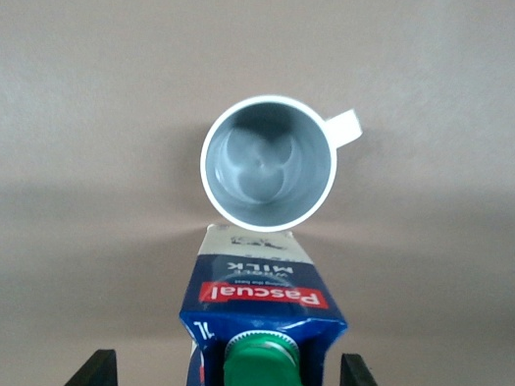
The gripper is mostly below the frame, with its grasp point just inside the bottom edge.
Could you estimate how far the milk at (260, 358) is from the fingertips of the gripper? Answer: around 0.03 metres
